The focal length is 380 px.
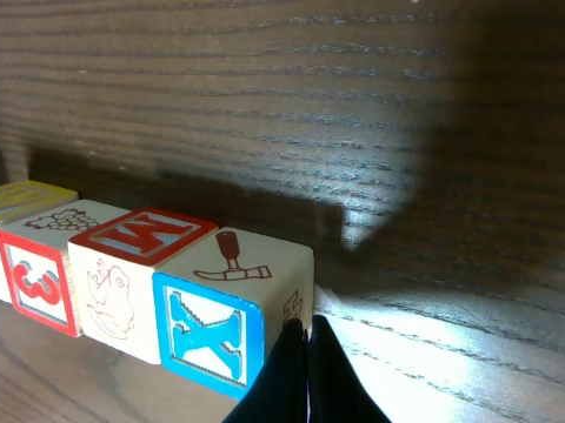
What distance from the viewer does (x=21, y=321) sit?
19.1 cm

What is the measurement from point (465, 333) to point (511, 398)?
2.1 cm

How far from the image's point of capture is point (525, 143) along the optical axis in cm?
7.4

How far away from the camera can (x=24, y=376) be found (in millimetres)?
211

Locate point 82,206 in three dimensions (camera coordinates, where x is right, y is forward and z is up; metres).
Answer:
(-0.068, 0.133, 0.002)

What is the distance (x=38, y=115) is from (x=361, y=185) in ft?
0.386

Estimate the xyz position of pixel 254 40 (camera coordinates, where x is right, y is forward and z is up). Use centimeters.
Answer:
(-0.7, 9.3, 4.2)

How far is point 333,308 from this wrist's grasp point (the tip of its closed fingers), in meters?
0.018

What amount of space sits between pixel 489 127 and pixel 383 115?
0.87 inches

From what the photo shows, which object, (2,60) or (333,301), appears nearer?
(333,301)

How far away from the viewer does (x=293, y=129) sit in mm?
96

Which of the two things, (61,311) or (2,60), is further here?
(2,60)

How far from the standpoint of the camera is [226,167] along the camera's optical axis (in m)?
0.109

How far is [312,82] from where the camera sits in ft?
0.295

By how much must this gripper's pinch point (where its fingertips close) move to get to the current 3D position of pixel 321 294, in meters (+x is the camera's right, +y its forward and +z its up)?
(0.007, 0.013, 0.011)

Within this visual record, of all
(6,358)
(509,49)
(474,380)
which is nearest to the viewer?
(509,49)

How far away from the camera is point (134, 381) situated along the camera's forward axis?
6.48 inches

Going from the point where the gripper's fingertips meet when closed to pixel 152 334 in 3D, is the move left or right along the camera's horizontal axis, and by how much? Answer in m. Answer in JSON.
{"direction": "left", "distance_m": 0.037}

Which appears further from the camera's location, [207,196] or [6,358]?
[6,358]

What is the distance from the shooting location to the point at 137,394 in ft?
0.550

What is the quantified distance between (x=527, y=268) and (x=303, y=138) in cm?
6.0

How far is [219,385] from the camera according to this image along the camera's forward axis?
0.092 metres

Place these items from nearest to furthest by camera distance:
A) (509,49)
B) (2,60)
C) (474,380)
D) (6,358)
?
(509,49) → (474,380) → (2,60) → (6,358)

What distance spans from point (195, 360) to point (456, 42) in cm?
9.1

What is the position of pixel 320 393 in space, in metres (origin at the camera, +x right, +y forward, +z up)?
(0.007, 0.065, -0.031)

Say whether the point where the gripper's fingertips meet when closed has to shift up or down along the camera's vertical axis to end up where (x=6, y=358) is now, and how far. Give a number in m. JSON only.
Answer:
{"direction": "down", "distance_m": 0.046}

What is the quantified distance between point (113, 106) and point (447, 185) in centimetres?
10.0
